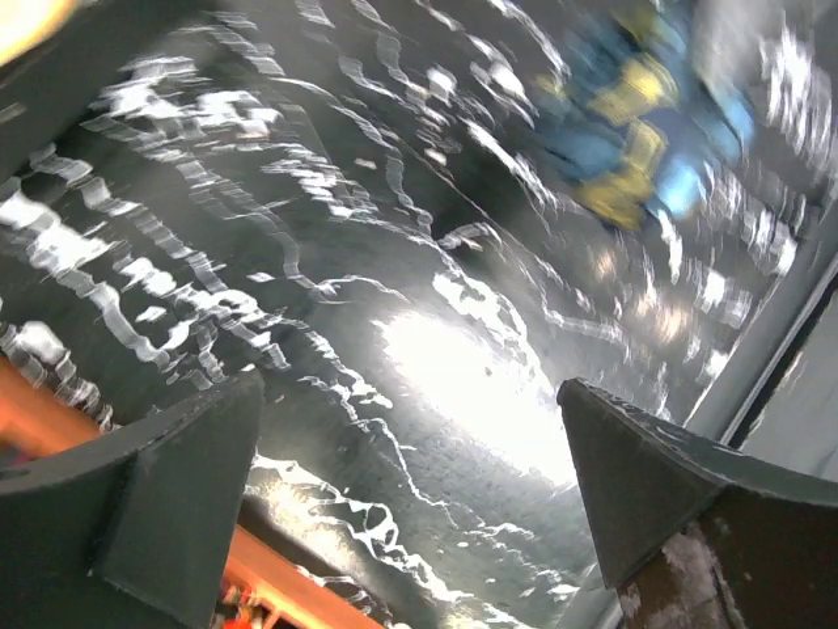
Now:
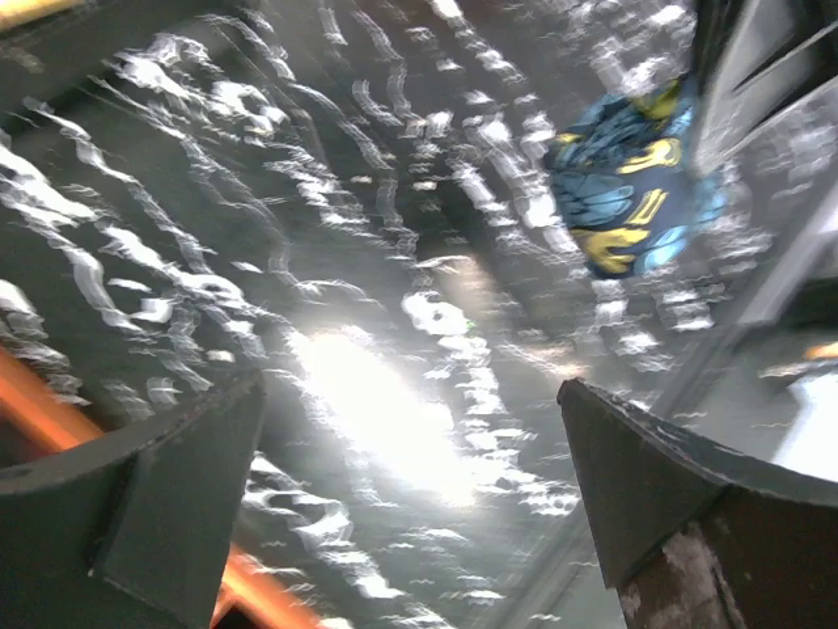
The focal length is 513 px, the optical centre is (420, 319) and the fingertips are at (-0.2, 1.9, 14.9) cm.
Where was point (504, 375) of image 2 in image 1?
[547, 349]
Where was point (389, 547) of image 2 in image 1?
[448, 547]
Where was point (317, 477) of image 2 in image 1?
[361, 483]
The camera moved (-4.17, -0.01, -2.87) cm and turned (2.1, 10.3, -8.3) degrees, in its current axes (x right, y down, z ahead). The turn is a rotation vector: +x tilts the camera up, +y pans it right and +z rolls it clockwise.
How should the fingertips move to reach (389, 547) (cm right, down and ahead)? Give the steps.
Match in image 1: (448, 547)
Lens distortion: small
Without the rotation = (448, 547) rotated by (-2.1, -10.3, 8.3) degrees = (320, 568)
Parallax in x = 320 - 389 = -69 px
Pixels from centre = 320 - 420 = -100 px
Depth = (focal length * move right - pixels from centre * move ahead) / parallax = (513 * (-4.17) - (-100) * (-2.87)) / (-69) = (-2139.21 - 287) / (-69) = -2426.21 / (-69) = 35.2 cm
Right of the camera ≈ -2.2 cm
Down from the camera ≈ 15.8 cm
From the fingertips = (right, down, depth) - fingertips = (-2.2, 15.8, 35.2) - (-0.2, 1.9, 14.9) = (-2.0, 13.9, 20.3) cm
Between the fingers? no
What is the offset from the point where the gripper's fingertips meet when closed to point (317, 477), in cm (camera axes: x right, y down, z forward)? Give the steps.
Match in image 1: (361, 483)
Lens distortion: small
Without the rotation = (361, 483) rotated by (-2.1, -10.3, 8.3) degrees = (237, 494)
Parallax in x = 237 - 317 = -80 px
Pixels from centre = 237 - 420 = -183 px
Depth = (focal length * move right - pixels from centre * move ahead) / parallax = (513 * (-4.17) - (-183) * (-2.87)) / (-80) = (-2139.21 - 525.21) / (-80) = -2664.42 / (-80) = 33.3 cm
Right of the camera = (x - centre x) * depth / focal length = (317 - 420) * 33.3 / 513 = -6.7 cm
Down from the camera = (y - centre y) * depth / focal length = (477 - 319) * 33.3 / 513 = 10.3 cm
From the fingertips = (right, down, depth) - fingertips = (-6.7, 10.3, 33.3) - (-0.2, 1.9, 14.9) = (-6.5, 8.4, 18.4) cm
Between the fingers? no
